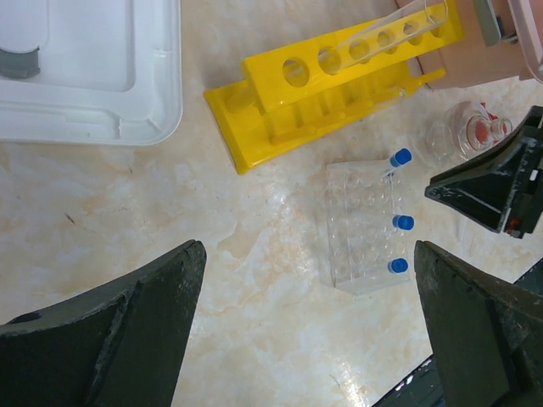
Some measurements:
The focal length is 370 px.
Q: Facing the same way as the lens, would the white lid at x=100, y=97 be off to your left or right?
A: Left.
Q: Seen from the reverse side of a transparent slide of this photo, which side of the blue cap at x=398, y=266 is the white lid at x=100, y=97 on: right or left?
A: Right.
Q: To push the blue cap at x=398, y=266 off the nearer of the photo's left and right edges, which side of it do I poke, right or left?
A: Left.
